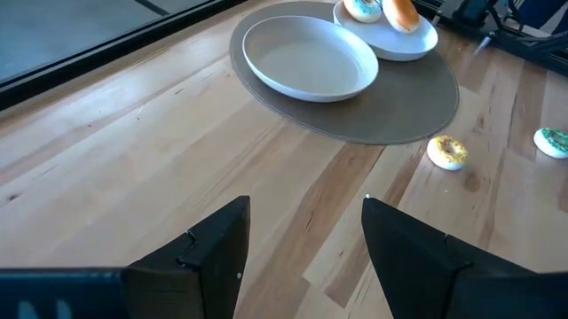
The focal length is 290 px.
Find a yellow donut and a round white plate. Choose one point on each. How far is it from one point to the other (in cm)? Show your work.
Yellow donut: pixel (446, 151), depth ≈ 35.9 cm
Round white plate: pixel (311, 58), depth ≈ 44.9 cm
Difference in the image plane ≈ 22.0 cm
Depth difference = 44.9 − 35.9 = 9.0 cm
Straight-line distance = √(difference in the image plane² + depth difference²) = √(22.0² + 9.0²) = 23.8 cm
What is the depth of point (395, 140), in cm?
37.9
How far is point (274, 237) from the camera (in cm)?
27.6
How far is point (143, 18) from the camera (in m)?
1.995
